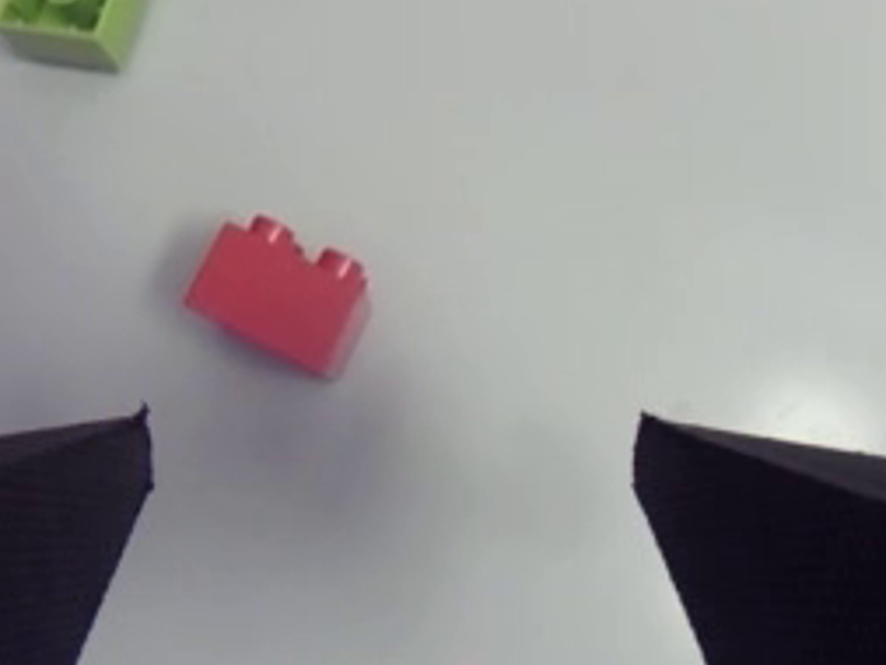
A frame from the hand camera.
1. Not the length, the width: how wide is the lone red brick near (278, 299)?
roughly 22 millimeters
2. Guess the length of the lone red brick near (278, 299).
roughly 34 millimeters
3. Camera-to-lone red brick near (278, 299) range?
roughly 153 millimeters
